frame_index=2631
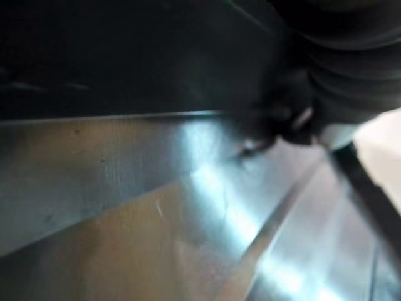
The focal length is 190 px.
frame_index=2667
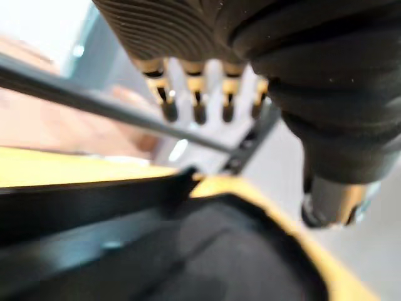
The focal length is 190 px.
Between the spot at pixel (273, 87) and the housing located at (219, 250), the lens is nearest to the spot at pixel (273, 87).
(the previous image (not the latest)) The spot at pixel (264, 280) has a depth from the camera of 0.080 m.
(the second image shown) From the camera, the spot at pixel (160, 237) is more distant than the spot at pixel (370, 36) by 0.099 m.
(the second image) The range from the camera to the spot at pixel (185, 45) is 0.085 m.
